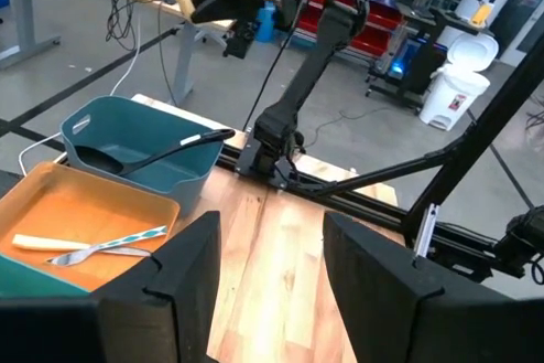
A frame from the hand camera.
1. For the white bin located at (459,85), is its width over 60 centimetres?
No.
